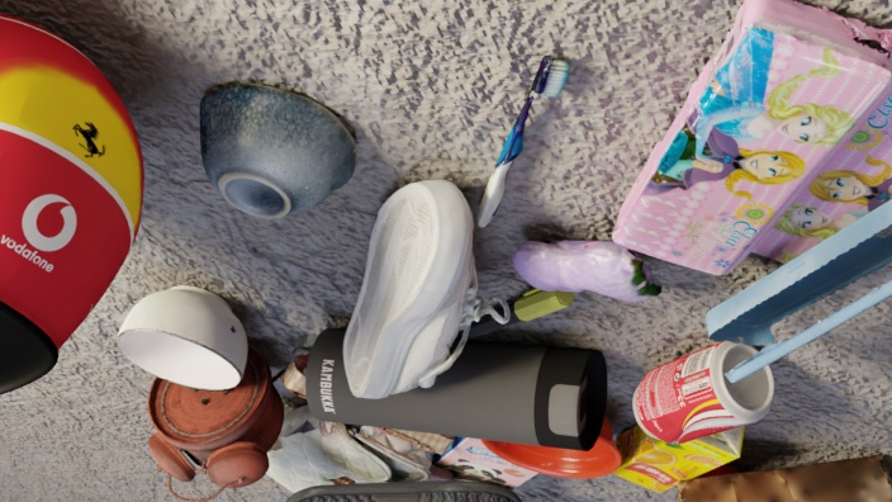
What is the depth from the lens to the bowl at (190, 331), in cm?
103.1
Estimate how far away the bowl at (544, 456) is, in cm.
105.2
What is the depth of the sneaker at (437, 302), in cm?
84.3
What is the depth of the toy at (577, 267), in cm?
80.1
